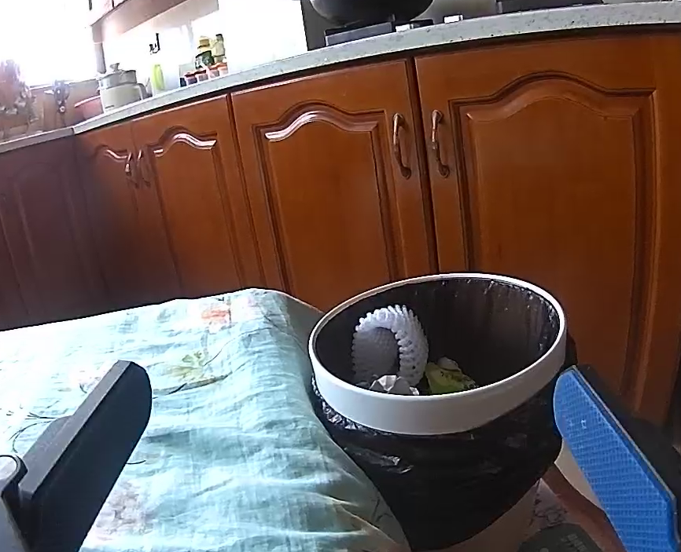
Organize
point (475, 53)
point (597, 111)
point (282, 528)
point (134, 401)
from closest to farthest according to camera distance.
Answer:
point (134, 401) < point (282, 528) < point (597, 111) < point (475, 53)

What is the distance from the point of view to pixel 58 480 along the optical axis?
71 mm

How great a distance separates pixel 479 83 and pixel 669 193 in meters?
0.346

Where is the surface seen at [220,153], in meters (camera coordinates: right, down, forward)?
(-0.284, -0.285, 1.089)

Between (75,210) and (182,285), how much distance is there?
57.4 centimetres

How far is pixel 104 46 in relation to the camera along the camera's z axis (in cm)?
208.1

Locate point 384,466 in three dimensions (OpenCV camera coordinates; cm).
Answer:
(2.9, 12.7, 30.1)

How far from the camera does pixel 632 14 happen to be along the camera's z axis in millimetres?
492

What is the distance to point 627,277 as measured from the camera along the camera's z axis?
682mm

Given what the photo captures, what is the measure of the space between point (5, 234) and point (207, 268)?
79.3 cm

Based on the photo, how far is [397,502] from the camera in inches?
12.01

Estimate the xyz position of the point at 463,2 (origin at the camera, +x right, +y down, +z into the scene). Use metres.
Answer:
(0.338, -0.741, 1.139)

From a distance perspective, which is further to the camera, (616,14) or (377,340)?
(616,14)

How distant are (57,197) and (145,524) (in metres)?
1.601

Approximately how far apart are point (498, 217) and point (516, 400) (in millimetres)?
536

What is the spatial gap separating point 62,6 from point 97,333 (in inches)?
83.56

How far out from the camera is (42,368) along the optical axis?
43.4cm

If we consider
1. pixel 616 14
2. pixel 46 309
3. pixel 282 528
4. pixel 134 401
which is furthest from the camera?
pixel 46 309

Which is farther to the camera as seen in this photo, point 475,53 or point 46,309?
point 46,309

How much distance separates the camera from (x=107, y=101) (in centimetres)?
164.9

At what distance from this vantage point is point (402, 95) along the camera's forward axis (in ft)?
2.543

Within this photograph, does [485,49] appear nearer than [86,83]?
Yes

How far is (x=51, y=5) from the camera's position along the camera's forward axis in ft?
5.724
